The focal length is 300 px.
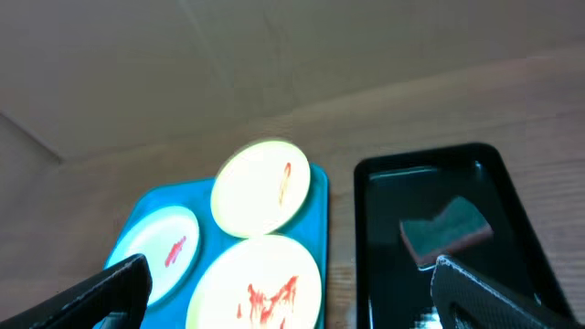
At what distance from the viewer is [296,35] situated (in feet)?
1.839

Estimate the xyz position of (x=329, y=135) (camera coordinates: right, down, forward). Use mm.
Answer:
(76, -52, 568)

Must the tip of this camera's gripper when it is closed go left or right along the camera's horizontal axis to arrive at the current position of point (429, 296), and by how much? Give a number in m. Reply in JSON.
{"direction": "right", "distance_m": 0.155}

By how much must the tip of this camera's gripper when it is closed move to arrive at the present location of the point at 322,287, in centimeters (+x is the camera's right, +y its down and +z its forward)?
(4.1, 12.1, 27.5)

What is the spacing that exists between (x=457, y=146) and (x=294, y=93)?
1.179ft

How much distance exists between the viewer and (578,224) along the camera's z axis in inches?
12.90

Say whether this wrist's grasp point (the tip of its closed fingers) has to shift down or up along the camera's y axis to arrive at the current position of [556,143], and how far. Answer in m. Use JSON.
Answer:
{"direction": "up", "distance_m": 0.061}

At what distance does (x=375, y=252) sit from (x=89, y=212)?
2.149ft

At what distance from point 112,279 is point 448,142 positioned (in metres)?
0.488

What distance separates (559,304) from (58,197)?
3.302 ft

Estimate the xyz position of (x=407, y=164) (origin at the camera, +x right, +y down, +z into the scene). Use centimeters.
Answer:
(17.1, 0.1, 43.3)

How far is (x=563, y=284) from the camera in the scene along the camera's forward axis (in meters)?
0.298

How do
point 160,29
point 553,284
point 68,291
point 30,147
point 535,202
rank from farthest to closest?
point 30,147 > point 160,29 > point 535,202 > point 553,284 > point 68,291

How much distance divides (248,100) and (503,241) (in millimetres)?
541

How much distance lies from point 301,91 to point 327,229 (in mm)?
334

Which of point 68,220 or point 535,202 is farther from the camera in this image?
point 68,220

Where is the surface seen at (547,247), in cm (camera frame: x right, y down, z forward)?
(28.3, 9.3, 32.3)

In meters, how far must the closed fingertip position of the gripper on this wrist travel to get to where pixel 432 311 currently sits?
0.299

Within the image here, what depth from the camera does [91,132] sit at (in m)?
0.831

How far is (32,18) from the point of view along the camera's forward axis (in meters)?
0.598

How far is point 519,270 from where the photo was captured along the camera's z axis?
314 millimetres

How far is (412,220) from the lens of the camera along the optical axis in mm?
369

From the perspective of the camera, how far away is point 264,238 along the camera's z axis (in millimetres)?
438

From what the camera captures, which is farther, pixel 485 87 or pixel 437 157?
pixel 485 87

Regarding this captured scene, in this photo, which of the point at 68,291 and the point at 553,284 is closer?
the point at 68,291

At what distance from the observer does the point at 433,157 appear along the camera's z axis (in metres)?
0.417

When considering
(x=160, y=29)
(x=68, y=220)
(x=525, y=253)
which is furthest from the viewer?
(x=68, y=220)
